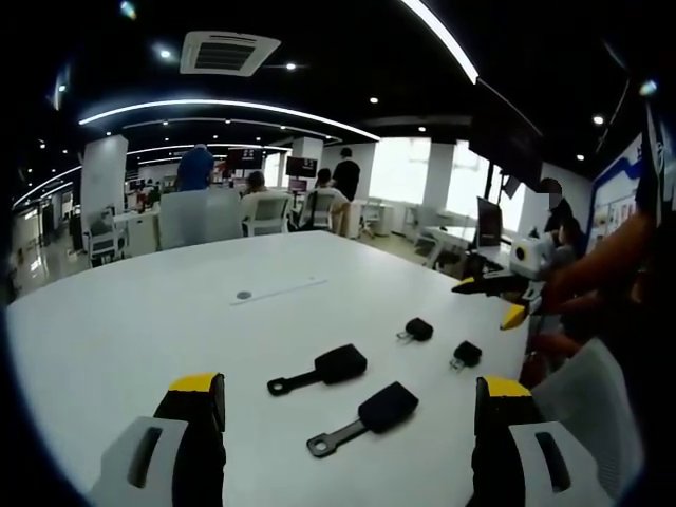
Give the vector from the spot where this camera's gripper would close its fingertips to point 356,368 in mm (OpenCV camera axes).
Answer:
(9, 94, 208)

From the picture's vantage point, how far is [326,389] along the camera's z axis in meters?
0.299

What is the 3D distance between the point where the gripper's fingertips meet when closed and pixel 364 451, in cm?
18.7

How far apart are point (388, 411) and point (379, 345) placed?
17.2cm

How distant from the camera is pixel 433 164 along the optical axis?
3.871 m

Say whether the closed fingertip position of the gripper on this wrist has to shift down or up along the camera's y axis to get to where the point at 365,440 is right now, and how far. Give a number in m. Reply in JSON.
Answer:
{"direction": "down", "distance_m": 0.157}

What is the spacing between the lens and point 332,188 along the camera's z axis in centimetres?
286.2

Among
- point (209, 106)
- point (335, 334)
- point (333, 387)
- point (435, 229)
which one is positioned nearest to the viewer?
point (333, 387)

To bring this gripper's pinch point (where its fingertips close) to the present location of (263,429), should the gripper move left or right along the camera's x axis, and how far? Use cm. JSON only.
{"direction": "left", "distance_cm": 11.1}

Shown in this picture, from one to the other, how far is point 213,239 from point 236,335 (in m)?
0.834

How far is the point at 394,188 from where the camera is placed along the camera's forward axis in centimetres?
463.3

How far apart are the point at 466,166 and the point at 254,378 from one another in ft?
14.481

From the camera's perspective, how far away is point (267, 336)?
1.289 feet

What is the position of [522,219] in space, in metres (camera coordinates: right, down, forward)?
(2.973, -0.863, 2.892)

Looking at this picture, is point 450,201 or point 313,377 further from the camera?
point 450,201

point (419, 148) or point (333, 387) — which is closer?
point (333, 387)

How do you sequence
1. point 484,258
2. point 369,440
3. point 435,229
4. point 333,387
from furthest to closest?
point 435,229 > point 484,258 > point 333,387 > point 369,440

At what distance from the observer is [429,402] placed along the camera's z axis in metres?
0.281

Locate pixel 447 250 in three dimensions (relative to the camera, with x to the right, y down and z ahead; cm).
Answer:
(111.1, -21.1, 232.8)

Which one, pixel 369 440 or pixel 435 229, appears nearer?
pixel 369 440

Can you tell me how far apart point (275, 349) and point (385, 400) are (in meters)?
0.212

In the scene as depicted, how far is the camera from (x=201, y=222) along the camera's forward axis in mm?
941

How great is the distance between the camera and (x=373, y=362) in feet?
1.196

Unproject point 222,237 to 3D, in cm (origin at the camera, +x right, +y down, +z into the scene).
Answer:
(-66.2, -17.1, 103.3)

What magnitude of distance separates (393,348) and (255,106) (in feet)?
15.305

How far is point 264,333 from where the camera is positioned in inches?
15.78

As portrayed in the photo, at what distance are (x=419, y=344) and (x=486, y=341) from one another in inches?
7.08
